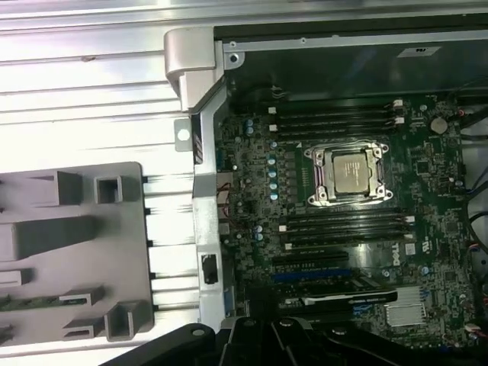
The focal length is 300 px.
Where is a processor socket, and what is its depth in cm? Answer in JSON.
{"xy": [348, 168], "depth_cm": 35.3}
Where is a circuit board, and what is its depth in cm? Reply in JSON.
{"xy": [412, 251], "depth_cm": 35.8}
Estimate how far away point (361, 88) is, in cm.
33.5
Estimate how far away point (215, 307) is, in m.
0.203
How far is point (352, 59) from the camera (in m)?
0.251
